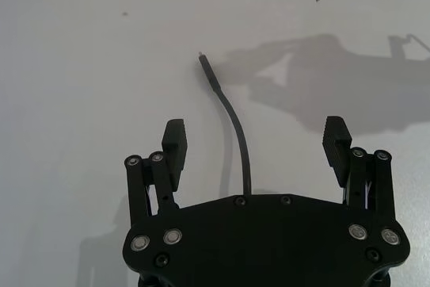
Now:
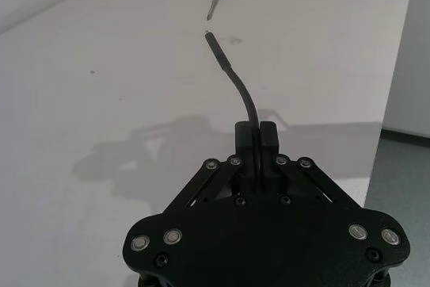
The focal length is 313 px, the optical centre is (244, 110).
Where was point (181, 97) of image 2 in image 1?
[234, 48]
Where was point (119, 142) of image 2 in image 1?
[164, 98]
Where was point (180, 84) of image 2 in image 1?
[233, 33]
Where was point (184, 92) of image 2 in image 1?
[237, 43]
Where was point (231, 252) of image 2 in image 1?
on the gripper
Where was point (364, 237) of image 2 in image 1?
on the gripper
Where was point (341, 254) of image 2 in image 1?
on the gripper
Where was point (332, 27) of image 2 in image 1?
out of view
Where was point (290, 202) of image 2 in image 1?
on the gripper
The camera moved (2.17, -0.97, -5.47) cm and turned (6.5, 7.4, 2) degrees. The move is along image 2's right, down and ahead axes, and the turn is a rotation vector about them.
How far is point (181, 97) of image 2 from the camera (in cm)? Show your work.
In image 1: (234, 48)
Lens distortion: small
Without the rotation = (234, 48) rotated by (-6.5, -7.4, -2) degrees = (192, 85)
Shift in y = 85 - 97 = -12 px
Pixels from centre = 85 - 110 = -25 px
Depth = (focal length * move down - pixels from centre * move ahead) / shift = (313 * (-0.97) - (-25) * (-5.47)) / (-12) = (-303.61 - 136.75) / (-12) = -440.36 / (-12) = 36.7 cm
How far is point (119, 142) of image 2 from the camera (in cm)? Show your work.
In image 1: (164, 98)
Lens distortion: small
Without the rotation = (164, 98) rotated by (-6.5, -7.4, -2) degrees = (119, 138)
Shift in y = 138 - 142 = -4 px, too small to triangulate
Depth by eye ~ 32.5 cm
